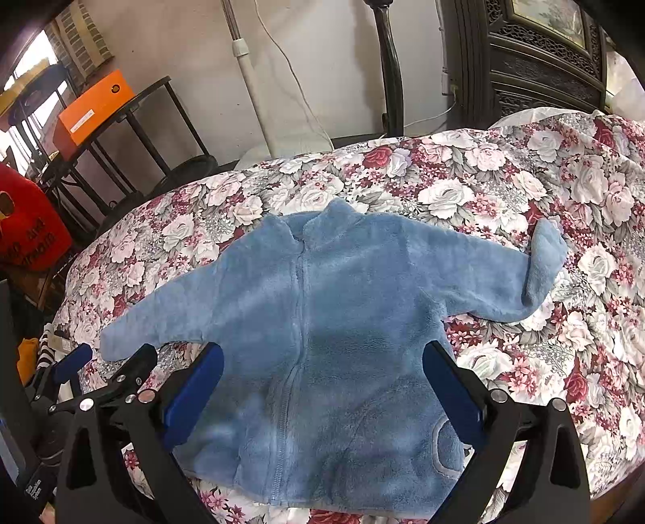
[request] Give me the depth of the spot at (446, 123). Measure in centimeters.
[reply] 76.6 cm
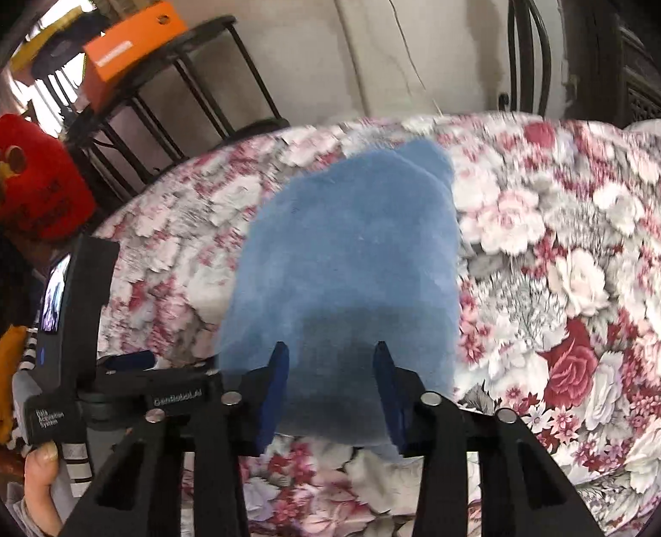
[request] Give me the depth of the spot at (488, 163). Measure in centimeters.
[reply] 25.9 cm
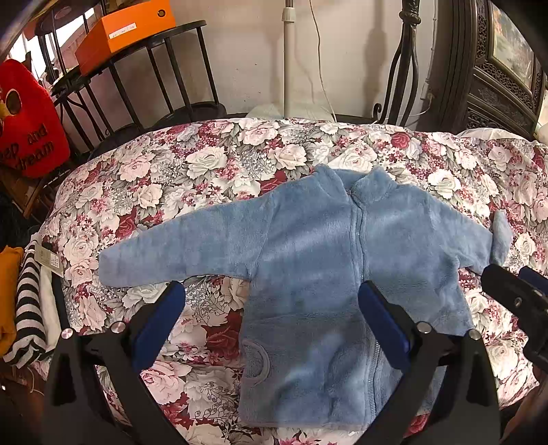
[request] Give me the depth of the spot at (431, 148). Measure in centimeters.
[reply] 40.1 cm
